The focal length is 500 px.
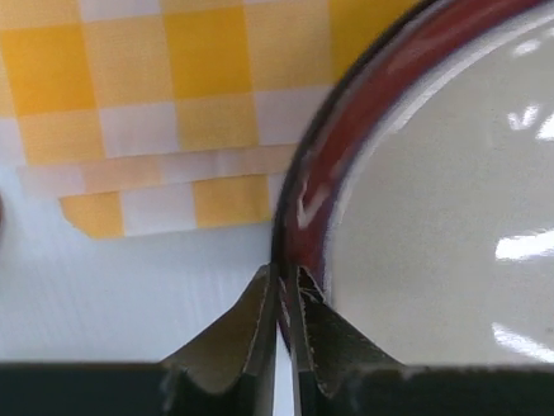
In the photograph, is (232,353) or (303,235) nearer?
(232,353)

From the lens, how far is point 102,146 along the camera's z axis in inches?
6.45

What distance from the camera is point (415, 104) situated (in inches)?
5.24

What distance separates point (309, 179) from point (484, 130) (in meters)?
0.051

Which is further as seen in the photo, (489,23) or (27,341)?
(27,341)

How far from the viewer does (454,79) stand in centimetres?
13.2

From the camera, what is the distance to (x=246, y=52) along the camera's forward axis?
0.150 m

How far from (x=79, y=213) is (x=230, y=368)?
11.8 centimetres

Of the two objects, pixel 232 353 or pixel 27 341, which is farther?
pixel 27 341

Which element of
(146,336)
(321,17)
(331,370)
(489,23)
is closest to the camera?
(331,370)

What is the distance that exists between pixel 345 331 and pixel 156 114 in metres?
0.099

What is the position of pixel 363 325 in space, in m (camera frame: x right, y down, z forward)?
(0.026, 0.037, 0.156)

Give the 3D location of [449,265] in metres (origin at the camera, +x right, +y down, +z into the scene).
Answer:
(0.052, 0.018, 0.152)

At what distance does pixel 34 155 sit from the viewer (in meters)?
0.167

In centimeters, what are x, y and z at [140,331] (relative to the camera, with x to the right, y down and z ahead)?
(-5.3, 4.8, 19.0)

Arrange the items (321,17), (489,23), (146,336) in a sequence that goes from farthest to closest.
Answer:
(146,336) > (321,17) > (489,23)

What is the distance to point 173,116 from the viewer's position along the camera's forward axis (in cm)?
15.9

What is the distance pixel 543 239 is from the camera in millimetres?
151

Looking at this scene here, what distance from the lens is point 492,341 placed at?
0.162 meters

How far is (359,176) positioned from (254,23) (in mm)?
55

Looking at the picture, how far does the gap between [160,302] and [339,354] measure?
11.7 cm

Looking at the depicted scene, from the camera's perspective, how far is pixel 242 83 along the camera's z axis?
0.153 metres

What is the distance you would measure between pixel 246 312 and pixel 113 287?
0.098m
